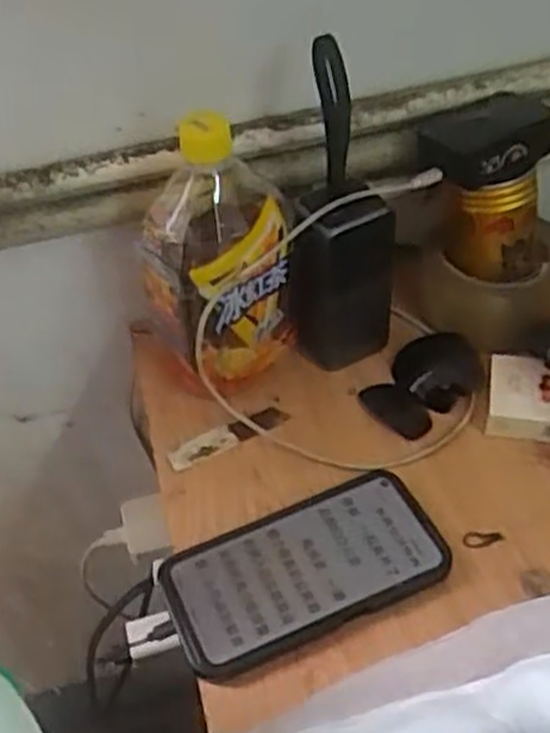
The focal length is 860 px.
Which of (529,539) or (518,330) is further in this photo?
(518,330)

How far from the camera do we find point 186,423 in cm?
60.7

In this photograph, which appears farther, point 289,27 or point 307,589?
point 289,27

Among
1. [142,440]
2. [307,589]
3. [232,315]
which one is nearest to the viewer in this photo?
[307,589]

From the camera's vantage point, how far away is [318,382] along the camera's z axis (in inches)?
24.92

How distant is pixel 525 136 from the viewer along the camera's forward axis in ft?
1.866

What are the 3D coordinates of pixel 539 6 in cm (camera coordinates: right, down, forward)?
(19.3, -26.3, 64.6)

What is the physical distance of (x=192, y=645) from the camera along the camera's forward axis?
49.1cm

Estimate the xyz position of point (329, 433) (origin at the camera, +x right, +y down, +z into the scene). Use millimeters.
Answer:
(37, 47, 605)

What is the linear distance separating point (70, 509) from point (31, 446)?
3.73 inches

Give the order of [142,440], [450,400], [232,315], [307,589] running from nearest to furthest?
[307,589], [232,315], [450,400], [142,440]

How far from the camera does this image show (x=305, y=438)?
60.7cm

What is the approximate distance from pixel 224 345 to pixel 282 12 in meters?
0.226

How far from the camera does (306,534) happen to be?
531 mm

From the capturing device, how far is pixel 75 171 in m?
0.564

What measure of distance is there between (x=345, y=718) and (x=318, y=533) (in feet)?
0.574

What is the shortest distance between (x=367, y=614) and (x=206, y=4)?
1.278 feet

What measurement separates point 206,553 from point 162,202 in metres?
0.230

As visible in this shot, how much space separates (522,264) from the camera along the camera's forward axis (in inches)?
24.21

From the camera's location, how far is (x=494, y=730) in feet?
1.131

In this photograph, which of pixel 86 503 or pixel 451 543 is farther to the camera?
pixel 86 503

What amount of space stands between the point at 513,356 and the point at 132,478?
1.275ft

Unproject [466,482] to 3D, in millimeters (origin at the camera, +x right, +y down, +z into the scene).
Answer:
(122, 74, 563)
